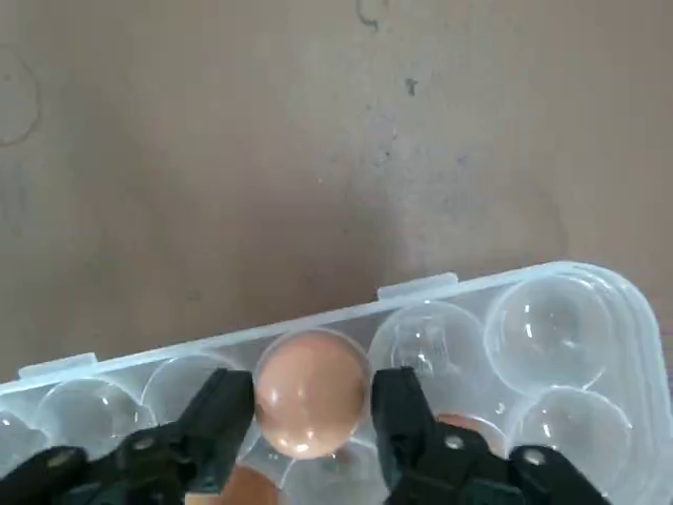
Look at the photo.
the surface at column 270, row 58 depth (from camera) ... 18 cm
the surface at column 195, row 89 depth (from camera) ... 18 cm
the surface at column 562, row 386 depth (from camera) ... 17 cm
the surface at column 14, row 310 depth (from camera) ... 19 cm
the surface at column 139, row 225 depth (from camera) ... 19 cm
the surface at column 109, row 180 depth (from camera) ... 19 cm
